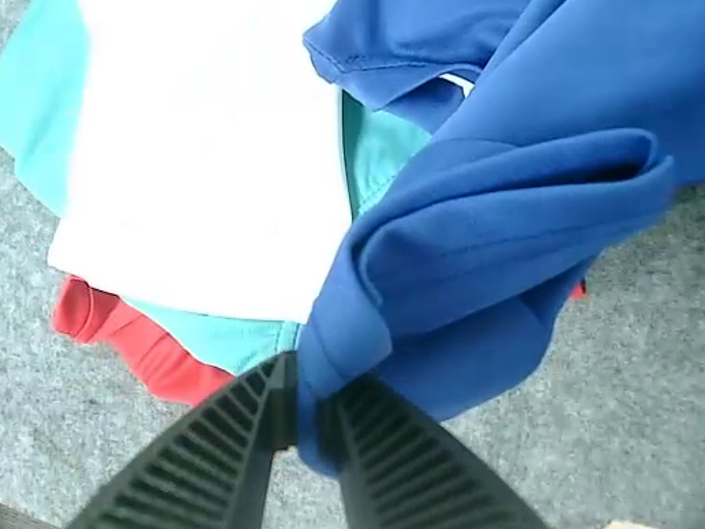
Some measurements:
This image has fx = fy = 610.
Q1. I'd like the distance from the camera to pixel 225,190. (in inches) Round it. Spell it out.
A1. eleven inches

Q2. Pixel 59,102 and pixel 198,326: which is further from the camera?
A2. pixel 59,102

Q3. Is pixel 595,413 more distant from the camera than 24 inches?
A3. no

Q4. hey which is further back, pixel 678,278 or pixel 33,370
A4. pixel 33,370

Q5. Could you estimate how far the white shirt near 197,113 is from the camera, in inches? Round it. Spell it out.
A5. eleven inches

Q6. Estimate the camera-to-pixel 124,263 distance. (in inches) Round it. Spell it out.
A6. eleven inches

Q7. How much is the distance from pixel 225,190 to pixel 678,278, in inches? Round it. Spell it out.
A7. eight inches

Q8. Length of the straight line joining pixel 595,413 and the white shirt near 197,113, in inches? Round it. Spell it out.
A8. eight inches

